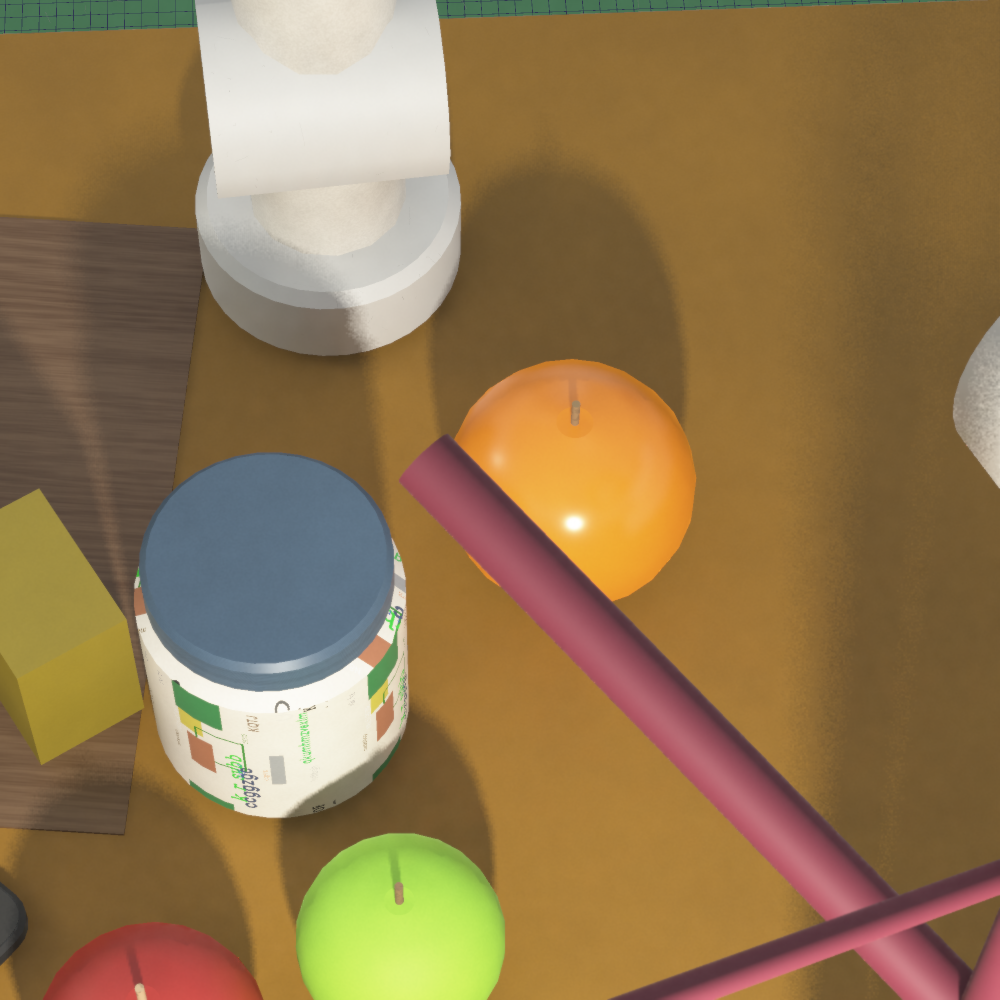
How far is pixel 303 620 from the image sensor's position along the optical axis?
31.31 inches

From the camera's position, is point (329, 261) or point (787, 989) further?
point (329, 261)

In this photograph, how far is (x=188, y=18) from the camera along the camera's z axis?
6.506 ft

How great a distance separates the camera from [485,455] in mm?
863

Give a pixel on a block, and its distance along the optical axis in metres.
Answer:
(58,635), 0.834 metres

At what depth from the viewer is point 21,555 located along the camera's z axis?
84.8cm

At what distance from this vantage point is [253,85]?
33.90 inches

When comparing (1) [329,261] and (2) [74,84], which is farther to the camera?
(2) [74,84]

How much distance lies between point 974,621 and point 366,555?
214mm

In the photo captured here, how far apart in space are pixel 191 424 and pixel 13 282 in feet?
0.275

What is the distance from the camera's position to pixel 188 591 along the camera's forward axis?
0.799m

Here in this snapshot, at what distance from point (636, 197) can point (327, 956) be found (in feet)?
1.037

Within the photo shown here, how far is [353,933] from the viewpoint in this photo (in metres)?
0.795

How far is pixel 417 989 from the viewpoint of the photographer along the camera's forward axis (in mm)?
793

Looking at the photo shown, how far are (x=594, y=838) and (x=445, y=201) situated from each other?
22.0 centimetres

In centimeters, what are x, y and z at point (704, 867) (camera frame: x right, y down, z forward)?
(6.1, 11.0, 86.3)

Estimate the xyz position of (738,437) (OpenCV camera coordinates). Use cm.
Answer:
(7.8, -2.0, 94.2)
